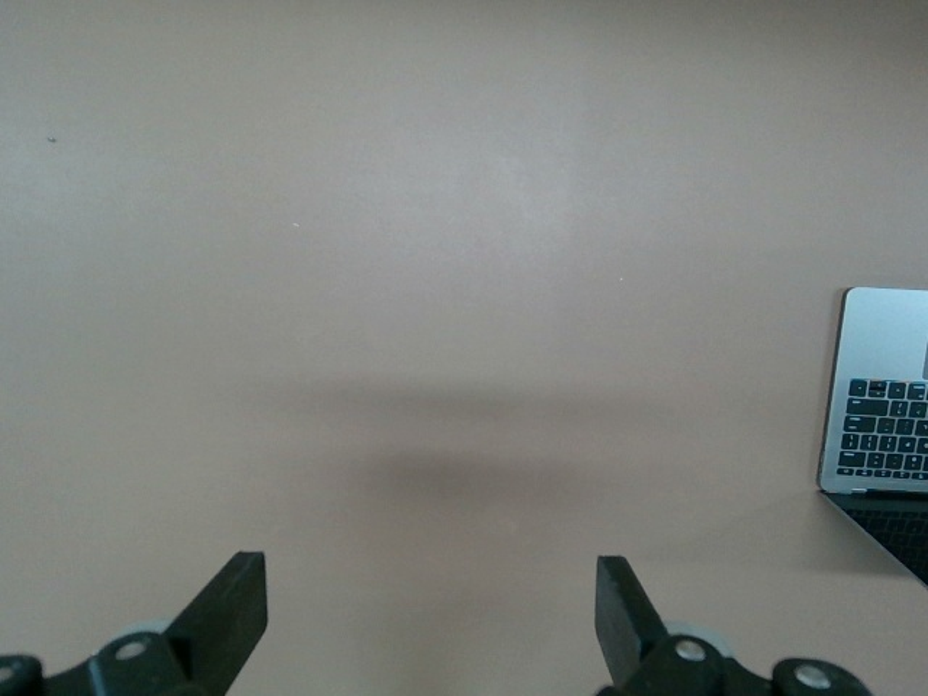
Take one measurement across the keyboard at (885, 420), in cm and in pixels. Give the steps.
Actual size ≈ 10.1 cm
Edge pixels: (881, 478), (888, 381)
Size in the image = √((888 − 881)² + (478 − 381)²) = 97 px
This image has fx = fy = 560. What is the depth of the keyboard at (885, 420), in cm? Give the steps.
Depth = focal length × actual size ÷ size in the image = 560 × 10.1 ÷ 97 = 58.3 cm
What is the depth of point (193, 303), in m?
0.57
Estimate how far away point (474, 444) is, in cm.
58.6
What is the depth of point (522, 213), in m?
0.55
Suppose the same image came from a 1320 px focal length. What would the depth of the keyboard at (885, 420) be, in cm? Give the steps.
Depth = focal length × actual size ÷ size in the image = 1320 × 10.1 ÷ 97 = 137.4 cm
